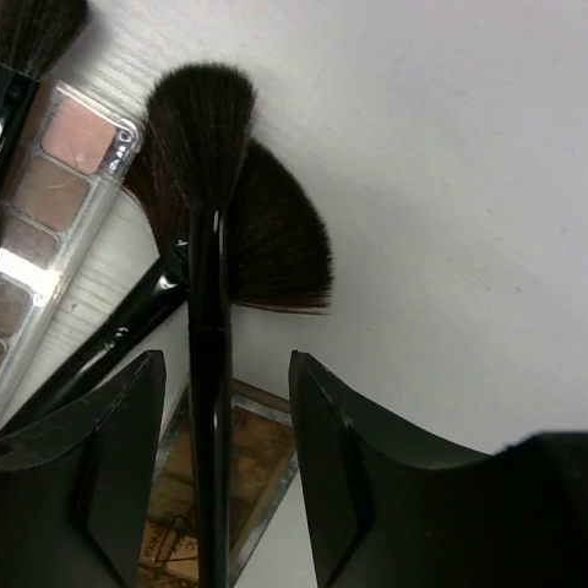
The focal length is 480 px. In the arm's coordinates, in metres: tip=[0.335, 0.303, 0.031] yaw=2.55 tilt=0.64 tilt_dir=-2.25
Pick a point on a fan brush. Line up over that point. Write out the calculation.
Fan brush: at (272, 251)
Going straight down, the gripper lands at: (223, 351)
Gap right in the picture ≈ 0.017 m
Gap up in the picture ≈ 0.031 m
Picture right, in the arm's axes = (cos(yaw), sin(yaw)) = (cos(2.55), sin(2.55)) = (-0.830, 0.558)
Picture up, in the arm's axes = (-sin(yaw), cos(yaw)) = (-0.558, -0.830)
Move = gap right * picture right + gap up * picture up = 0.017 * (-0.830, 0.558) + 0.031 * (-0.558, -0.830) = (-0.031, -0.016) m
New position = tip + move = (0.335, 0.303) + (-0.031, -0.016) = (0.304, 0.287) m
Length of the move = sqrt((-0.031)^2 + (-0.016)^2) = 0.035 m
Lined up before moving (within 0.02 m)? 0.035 >= 0.02, so no
